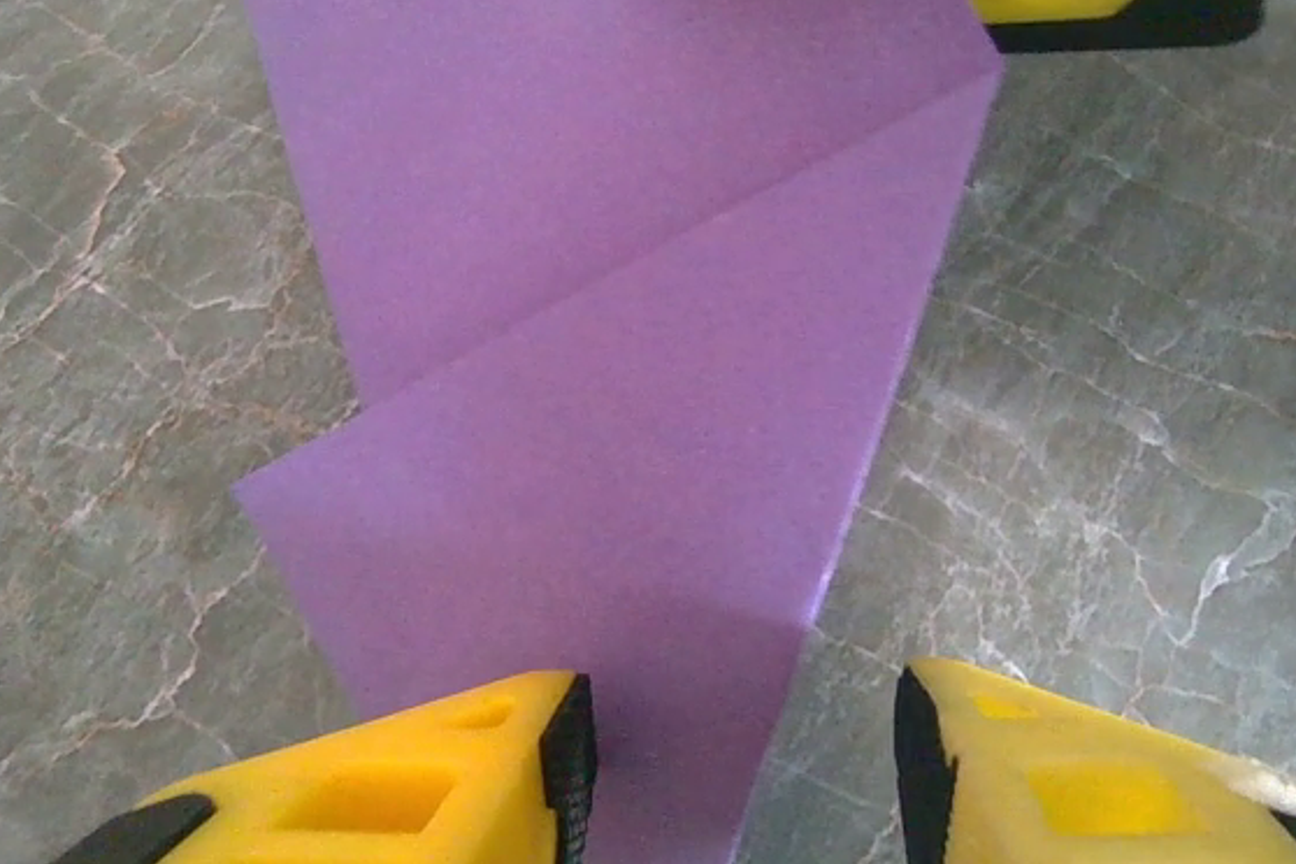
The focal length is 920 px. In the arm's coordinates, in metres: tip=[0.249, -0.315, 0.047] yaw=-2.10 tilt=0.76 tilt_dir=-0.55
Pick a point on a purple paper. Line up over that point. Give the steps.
Purple paper: pixel (516, 105)
Where the gripper would land: (733, 700)
Offset right in the image ≈ -0.028 m
Offset up in the image ≈ 0.076 m
Image right, in the arm's axes = (cos(yaw), sin(yaw)) = (cos(-2.10), sin(-2.10)) = (-0.505, -0.863)
Image up, in the arm's axes = (-sin(yaw), cos(yaw)) = (0.863, -0.505)
Move = offset right × image right + offset up × image up = -0.028 × (-0.505, -0.863) + 0.076 × (0.863, -0.505) = (0.080, -0.014) m
Goal = tip + move = (0.249, -0.315) + (0.080, -0.014) = (0.329, -0.329) m
Length of the move = √(0.080² + (-0.014)²) = 0.081 m
Lined up before moving (within 0.02 m)? 0.081 ≥ 0.02, so no
